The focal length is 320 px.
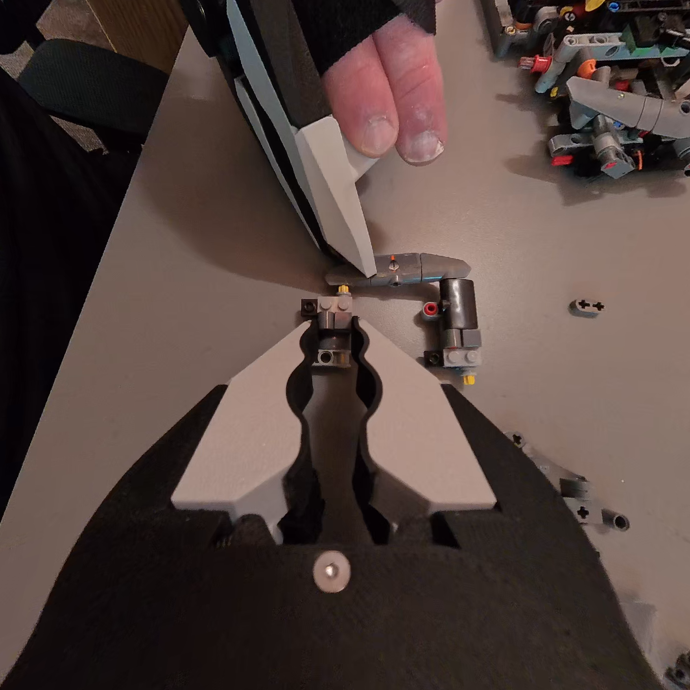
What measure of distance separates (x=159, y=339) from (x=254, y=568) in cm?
13.4

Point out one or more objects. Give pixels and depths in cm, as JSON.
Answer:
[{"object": "big colourful model", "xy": [632, 77], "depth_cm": 18.8}, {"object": "tabletop", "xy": [530, 240], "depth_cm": 17.5}, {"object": "yellow pin", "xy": [343, 289], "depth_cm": 15.4}]

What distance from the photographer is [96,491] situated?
0.135m

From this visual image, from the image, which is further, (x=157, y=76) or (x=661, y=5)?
(x=157, y=76)

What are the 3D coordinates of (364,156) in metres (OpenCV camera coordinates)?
(0.007, -0.074, 0.126)

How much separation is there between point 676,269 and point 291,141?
20.6 centimetres

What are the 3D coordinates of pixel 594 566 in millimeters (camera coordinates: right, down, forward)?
(43, 38, 55)

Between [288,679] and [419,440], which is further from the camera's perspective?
[419,440]

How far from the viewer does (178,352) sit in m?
0.151

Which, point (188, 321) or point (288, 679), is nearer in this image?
point (288, 679)

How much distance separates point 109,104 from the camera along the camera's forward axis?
34.9 centimetres

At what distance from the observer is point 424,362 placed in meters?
0.154

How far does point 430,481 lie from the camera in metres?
0.067

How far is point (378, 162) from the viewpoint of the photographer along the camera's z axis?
18.1 cm

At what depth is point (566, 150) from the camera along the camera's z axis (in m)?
0.182

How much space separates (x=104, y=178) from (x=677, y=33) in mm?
372

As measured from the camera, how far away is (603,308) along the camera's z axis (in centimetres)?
16.3
